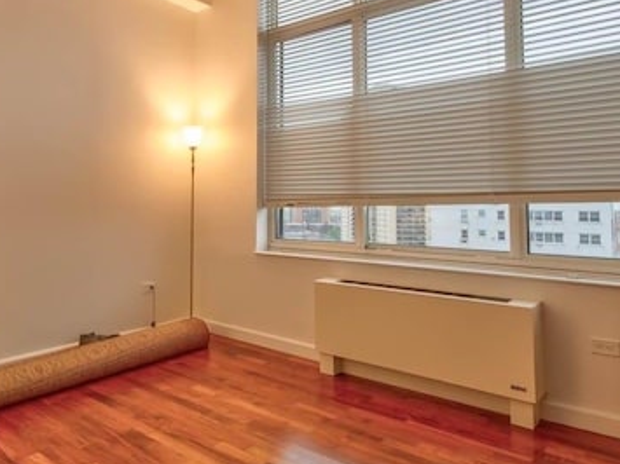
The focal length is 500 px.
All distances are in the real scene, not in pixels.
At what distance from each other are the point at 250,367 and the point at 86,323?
4.15 feet

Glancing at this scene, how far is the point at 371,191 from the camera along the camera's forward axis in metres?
3.73

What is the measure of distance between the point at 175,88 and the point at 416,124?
2143 millimetres

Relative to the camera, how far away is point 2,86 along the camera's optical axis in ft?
9.81

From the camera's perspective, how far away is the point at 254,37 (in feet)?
13.4

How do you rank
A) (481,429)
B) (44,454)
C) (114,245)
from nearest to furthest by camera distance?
(44,454) → (481,429) → (114,245)

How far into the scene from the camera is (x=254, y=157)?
415cm

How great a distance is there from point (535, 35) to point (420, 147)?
921 mm

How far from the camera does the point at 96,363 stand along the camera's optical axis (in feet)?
10.6

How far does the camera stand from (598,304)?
2960mm

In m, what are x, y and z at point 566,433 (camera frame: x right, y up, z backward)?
(1.28, -1.01, -2.99)

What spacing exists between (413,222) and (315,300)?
0.88 metres

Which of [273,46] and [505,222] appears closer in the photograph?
[505,222]

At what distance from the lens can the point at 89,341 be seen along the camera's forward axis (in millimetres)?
3545

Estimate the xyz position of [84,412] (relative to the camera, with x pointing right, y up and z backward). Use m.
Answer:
(-1.29, -1.02, -2.82)

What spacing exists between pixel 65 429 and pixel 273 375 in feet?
4.65

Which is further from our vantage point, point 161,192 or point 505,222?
point 161,192

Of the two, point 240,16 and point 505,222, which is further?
point 240,16

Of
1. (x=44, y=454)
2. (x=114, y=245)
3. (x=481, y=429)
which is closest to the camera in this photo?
(x=44, y=454)

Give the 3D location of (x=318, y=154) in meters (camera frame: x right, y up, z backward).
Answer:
(0.05, 0.62, -3.97)

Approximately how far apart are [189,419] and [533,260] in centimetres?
219

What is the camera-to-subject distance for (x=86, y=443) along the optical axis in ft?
8.15

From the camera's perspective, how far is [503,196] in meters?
3.23
